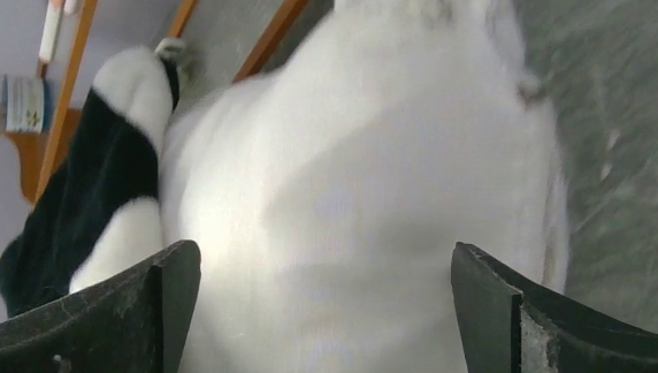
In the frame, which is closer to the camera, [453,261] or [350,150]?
[453,261]

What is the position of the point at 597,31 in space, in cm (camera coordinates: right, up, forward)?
(12.5, 7.2, 22.7)

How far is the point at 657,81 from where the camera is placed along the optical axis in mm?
207

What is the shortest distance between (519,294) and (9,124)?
63.6 cm

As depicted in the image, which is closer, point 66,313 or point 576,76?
point 66,313

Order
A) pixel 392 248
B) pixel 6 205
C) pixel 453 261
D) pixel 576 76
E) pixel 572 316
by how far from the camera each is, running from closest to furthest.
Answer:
pixel 572 316 < pixel 453 261 < pixel 392 248 < pixel 576 76 < pixel 6 205

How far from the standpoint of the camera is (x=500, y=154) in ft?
0.585

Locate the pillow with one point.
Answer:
(356,205)

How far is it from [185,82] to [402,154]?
1.616ft

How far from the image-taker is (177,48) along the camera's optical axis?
23.72 inches

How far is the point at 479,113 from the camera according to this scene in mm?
179

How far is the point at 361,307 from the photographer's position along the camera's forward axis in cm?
18.0

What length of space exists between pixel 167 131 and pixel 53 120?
1.206ft

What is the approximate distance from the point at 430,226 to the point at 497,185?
28mm

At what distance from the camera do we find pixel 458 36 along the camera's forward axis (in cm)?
18.2

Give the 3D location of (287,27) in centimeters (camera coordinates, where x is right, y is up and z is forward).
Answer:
(-3.5, 13.3, 41.9)

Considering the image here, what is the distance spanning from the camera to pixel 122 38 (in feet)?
2.366

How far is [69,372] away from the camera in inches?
3.26
